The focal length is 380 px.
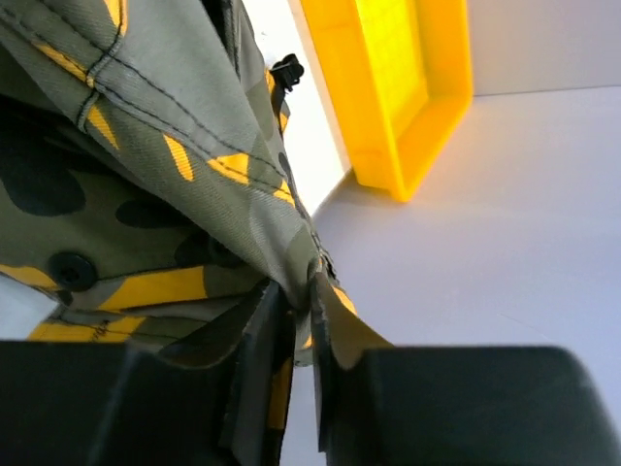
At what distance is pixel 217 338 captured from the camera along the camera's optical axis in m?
0.082

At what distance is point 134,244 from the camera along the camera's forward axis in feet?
0.495

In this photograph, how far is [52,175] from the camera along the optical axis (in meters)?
0.136

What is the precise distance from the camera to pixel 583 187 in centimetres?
36.0

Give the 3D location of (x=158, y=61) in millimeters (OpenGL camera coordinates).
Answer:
(-38, 45, -95)

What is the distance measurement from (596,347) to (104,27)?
0.322 m

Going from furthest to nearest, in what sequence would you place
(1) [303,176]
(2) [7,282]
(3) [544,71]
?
(3) [544,71], (1) [303,176], (2) [7,282]

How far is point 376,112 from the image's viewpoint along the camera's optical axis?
1.145ft

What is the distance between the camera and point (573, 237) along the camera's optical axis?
1.066ft

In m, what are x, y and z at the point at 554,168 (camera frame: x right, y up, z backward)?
(0.254, 0.073, -0.393)

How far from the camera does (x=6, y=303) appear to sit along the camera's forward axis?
7.66 inches

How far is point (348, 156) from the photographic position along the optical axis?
0.420 metres

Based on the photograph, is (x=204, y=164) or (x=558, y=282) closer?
(x=204, y=164)

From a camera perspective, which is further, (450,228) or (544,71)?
(544,71)

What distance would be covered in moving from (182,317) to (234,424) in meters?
0.103

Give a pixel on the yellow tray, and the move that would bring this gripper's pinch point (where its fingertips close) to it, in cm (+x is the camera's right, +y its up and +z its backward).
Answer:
(335, 87), offset (3.0, 16.2, -21.6)

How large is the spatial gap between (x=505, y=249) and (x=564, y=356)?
1.114ft

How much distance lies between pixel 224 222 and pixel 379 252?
28.5 cm
